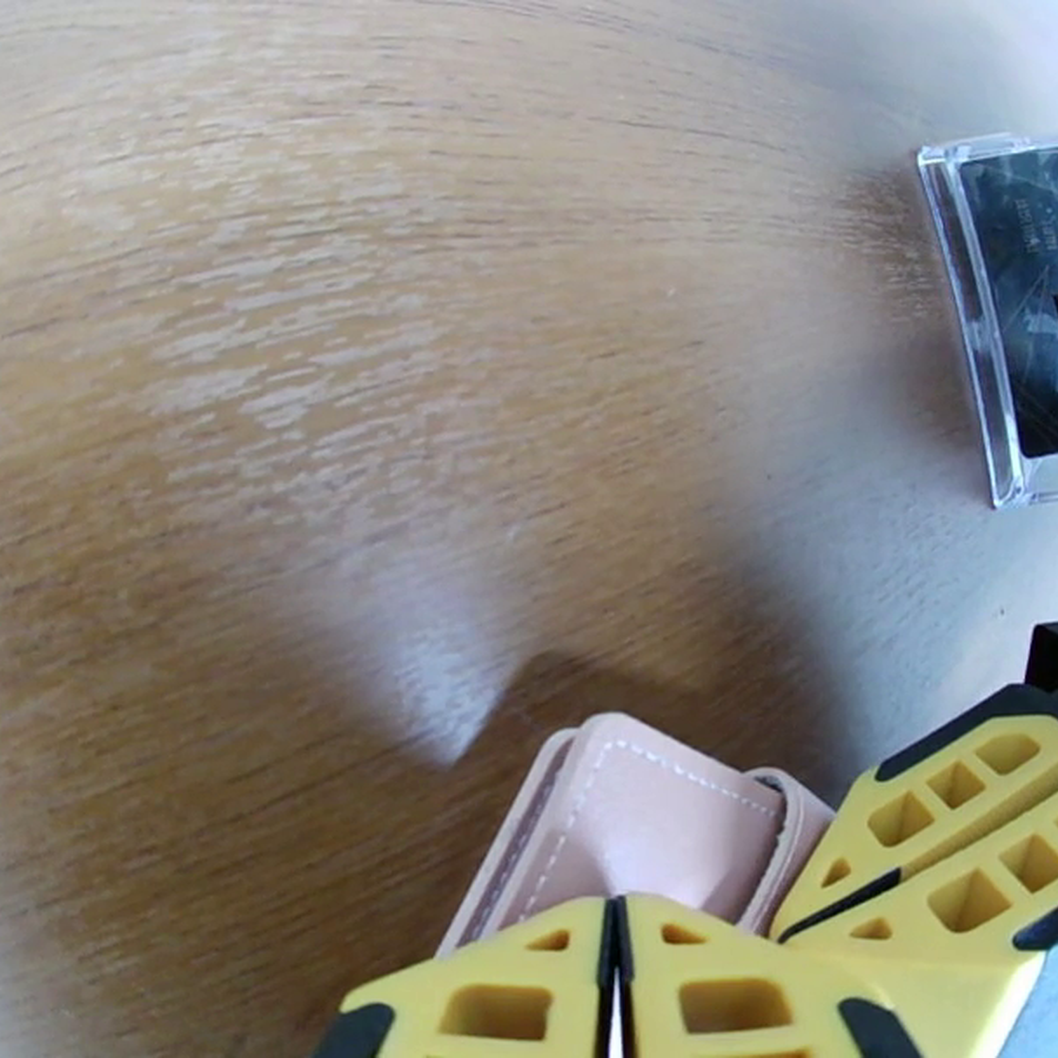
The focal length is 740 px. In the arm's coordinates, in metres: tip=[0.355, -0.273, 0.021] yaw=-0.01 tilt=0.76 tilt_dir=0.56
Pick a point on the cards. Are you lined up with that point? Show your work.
Cards: pixel (1041, 225)
Spot straight below the gripper: (622, 895)
Error right in the picture ≈ 0.132 m
Error up in the picture ≈ 0.127 m
Picture right, in the arm's axes = (cos(yaw), sin(yaw)) = (cos(-0.01), sin(-0.01)) = (1.000, -0.010)
Picture up, in the arm's axes = (-sin(yaw), cos(yaw)) = (0.010, 1.000)
Move = error right × picture right + error up × picture up = 0.132 × (1.000, -0.010) + 0.127 × (0.010, 1.000) = (0.133, 0.126) m
Goal = tip + move = (0.355, -0.273) + (0.133, 0.126) = (0.488, -0.147) m
Distance to move = √(0.133² + 0.126²) = 0.183 m
Lined up (within 0.02 m)? 0.183 ≥ 0.02, so no
